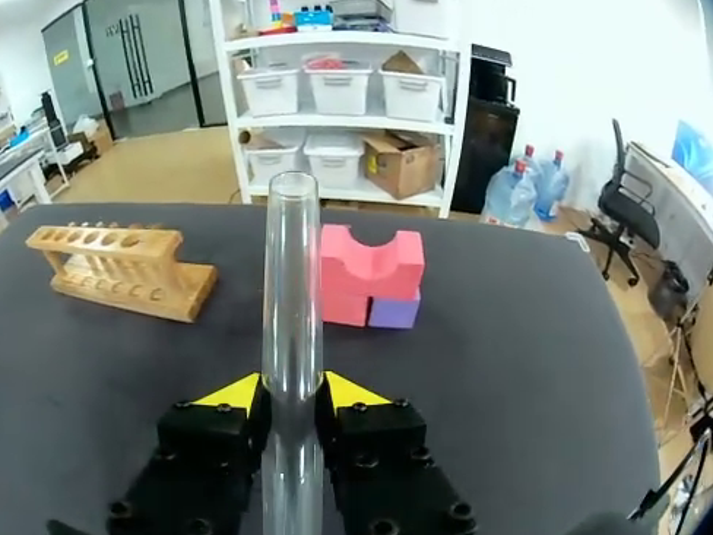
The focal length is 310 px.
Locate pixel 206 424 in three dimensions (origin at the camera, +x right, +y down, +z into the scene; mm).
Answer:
(-36, 41, 65)

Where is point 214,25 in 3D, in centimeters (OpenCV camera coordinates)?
(-60.1, -114.2, 99.4)

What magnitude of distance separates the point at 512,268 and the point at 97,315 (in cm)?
48.8

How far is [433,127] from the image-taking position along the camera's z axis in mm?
1324

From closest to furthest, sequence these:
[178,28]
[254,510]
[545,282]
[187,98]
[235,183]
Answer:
[254,510] → [545,282] → [235,183] → [178,28] → [187,98]

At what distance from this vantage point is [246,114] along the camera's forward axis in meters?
1.391

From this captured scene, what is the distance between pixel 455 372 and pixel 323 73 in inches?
52.38

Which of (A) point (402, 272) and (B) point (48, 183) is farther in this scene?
(B) point (48, 183)

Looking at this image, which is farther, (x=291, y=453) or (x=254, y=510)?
(x=254, y=510)

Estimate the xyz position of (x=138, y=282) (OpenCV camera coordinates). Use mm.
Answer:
(-231, 17, 270)

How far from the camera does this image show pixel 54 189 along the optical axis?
81.76 inches

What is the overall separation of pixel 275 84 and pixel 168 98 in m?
2.630

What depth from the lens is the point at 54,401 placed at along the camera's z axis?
6.47 inches

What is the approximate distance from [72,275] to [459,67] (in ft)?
4.915

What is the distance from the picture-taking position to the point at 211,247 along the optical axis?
34.2cm

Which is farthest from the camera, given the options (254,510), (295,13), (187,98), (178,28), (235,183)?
(187,98)

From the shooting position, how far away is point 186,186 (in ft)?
6.580

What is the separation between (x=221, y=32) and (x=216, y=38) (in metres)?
0.039

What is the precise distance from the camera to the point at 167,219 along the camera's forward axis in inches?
15.13

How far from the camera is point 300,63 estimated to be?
1.522 m

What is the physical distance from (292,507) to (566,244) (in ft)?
1.572

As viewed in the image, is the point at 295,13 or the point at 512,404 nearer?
the point at 512,404

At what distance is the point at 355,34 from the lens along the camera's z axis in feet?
3.457
